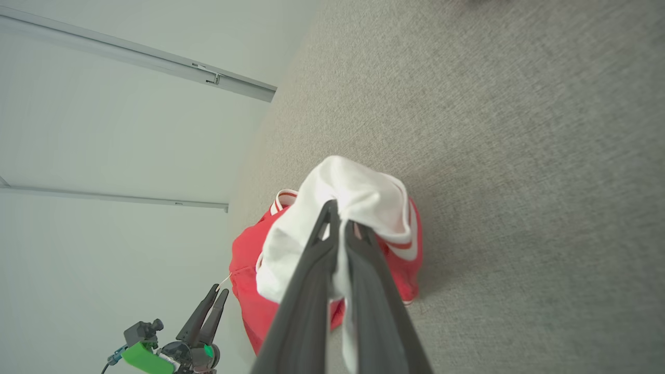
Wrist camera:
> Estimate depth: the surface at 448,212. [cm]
Roughly 13.1 cm.
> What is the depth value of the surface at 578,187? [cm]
Roughly 9.3 cm.
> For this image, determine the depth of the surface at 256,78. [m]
Roughly 0.771 m.
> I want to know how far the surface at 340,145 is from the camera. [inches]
Roughly 8.1 in.
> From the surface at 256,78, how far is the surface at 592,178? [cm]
Roughly 81.7 cm.
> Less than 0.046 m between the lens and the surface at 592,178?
Nope.
